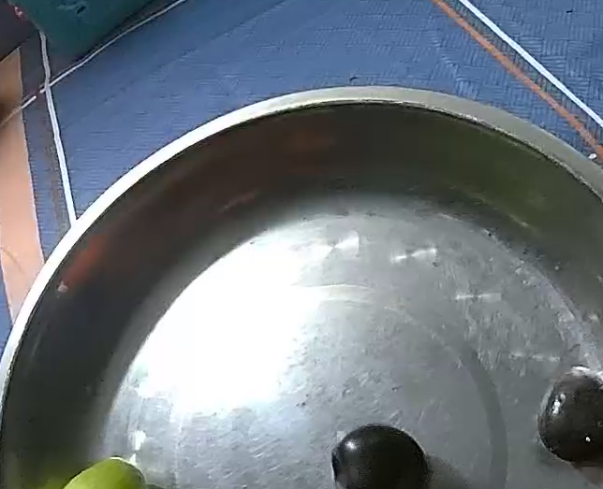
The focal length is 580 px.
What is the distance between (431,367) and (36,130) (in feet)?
0.823

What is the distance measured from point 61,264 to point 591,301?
0.597ft

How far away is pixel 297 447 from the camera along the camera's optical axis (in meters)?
0.177

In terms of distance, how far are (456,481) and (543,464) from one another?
2.7cm

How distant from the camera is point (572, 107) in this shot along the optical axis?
204 mm

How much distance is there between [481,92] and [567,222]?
8.0 centimetres

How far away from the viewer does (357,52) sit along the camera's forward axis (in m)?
0.248

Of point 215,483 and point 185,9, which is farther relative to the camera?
point 185,9

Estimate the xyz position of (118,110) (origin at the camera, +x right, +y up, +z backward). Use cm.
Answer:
(-9.3, 7.0, -27.9)

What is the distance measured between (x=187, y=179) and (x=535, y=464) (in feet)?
0.501

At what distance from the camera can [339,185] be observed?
0.206 m

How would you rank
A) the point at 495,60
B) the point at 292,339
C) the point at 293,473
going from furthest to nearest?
1. the point at 495,60
2. the point at 292,339
3. the point at 293,473

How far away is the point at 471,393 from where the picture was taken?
0.167m

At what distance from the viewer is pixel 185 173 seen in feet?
0.681

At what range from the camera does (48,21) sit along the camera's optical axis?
0.297 m

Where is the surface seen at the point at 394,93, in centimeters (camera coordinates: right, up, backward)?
(3.0, 5.1, -18.6)

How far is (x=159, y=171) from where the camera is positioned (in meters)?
0.206

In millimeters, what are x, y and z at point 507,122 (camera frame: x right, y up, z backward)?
(63, 40, -169)

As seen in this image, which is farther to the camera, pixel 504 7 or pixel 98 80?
pixel 98 80

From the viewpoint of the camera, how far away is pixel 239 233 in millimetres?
215

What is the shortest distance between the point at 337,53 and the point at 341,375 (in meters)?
0.146

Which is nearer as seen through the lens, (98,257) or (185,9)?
(98,257)

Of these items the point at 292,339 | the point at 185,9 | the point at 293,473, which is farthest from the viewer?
the point at 185,9
